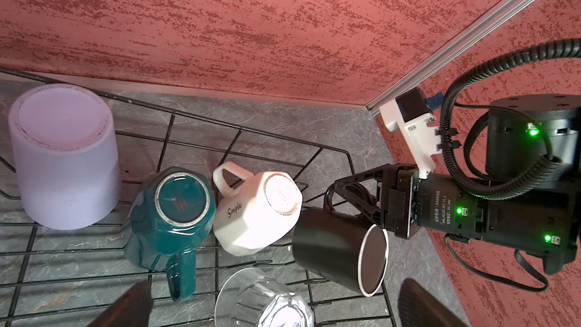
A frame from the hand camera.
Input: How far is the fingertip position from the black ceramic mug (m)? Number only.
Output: 0.215
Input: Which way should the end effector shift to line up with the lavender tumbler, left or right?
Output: left
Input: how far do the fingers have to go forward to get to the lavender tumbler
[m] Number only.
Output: 0.102
